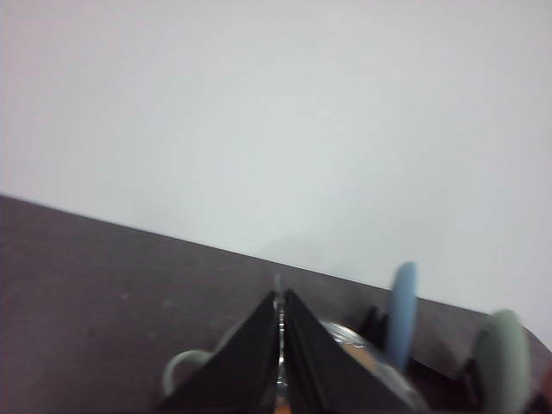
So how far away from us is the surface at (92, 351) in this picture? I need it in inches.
roughly 19.6 inches
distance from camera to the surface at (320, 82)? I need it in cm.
roughly 72.2 centimeters
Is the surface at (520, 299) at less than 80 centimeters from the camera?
no
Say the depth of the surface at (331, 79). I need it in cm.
roughly 72.3 centimeters
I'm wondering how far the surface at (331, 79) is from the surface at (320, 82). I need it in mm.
roughly 20 millimeters
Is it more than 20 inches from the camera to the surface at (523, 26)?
yes
